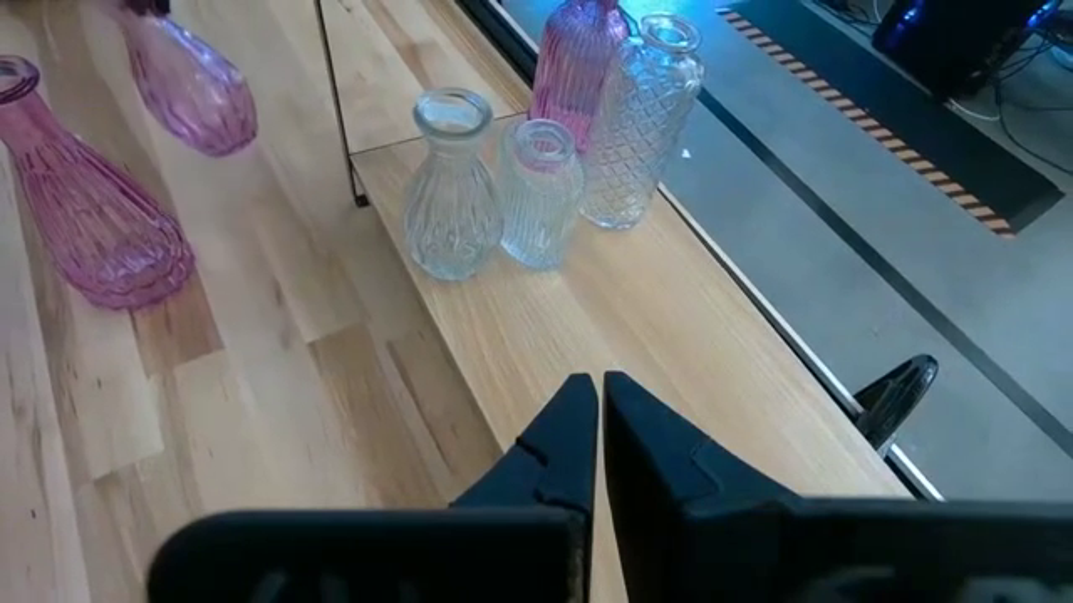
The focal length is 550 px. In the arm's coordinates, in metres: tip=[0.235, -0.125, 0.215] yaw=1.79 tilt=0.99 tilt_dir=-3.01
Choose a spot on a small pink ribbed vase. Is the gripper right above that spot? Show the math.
Small pink ribbed vase: pixel (191, 84)
Going straight down, the gripper lands at: (506, 580)
Gap right in the image ~ -0.213 m
Gap up in the image ~ 0.249 m
Image right, in the arm's axes = (cos(yaw), sin(yaw)) = (cos(1.79), sin(1.79)) = (-0.217, 0.976)
Image up, in the arm's axes = (-sin(yaw), cos(yaw)) = (-0.976, -0.217)
Move = gap right * image right + gap up * image up = -0.213 * (-0.217, 0.976) + 0.249 * (-0.976, -0.217) = (-0.197, -0.262) m
Target = tip + move = (0.235, -0.125) + (-0.197, -0.262) = (0.038, -0.387) m
Length of the move = sqrt((-0.197)**2 + (-0.262)**2) = 0.328 m
Lined up (within 0.02 m)? 0.328 >= 0.02, so no
